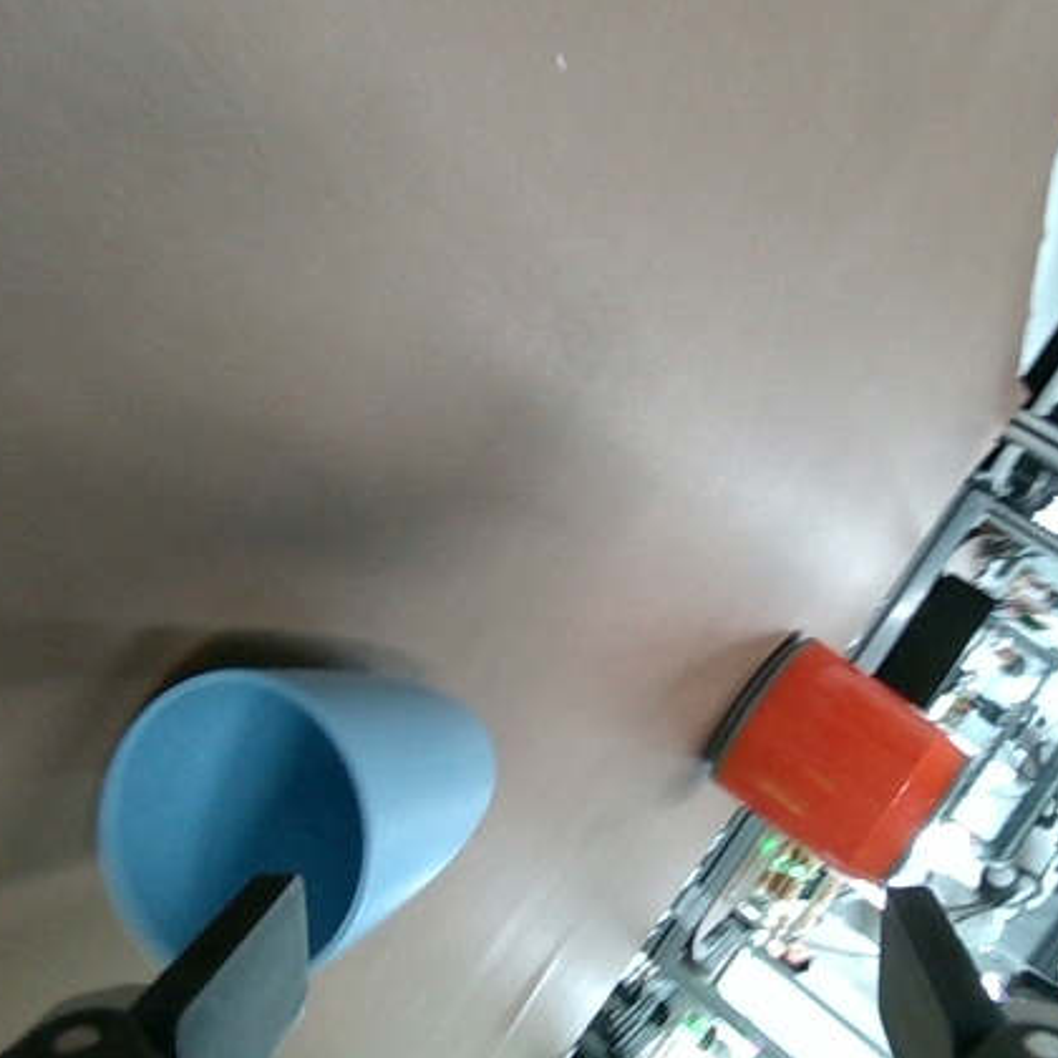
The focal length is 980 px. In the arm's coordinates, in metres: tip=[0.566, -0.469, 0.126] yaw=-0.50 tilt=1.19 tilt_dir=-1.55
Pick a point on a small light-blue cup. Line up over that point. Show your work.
Small light-blue cup: at (386, 772)
Going straight down, the gripper lands at: (108, 524)
Gap right in the image ≈ 0.006 m
Gap up in the image ≈ -0.082 m
Image right, in the arm's axes = (cos(yaw), sin(yaw)) = (cos(-0.50), sin(-0.50)) = (0.878, -0.479)
Image up, in the arm's axes = (-sin(yaw), cos(yaw)) = (0.479, 0.878)
Move = gap right · image right + gap up · image up = 0.006 · (0.878, -0.479) + (-0.082) · (0.479, 0.878) = (-0.034, -0.075) m
Target = tip + move = (0.566, -0.469) + (-0.034, -0.075) = (0.532, -0.544) m
Distance to move = √((-0.034)² + (-0.075)²) = 0.082 m
Lined up before the move (within 0.02 m)? 0.082 ≥ 0.02, so no
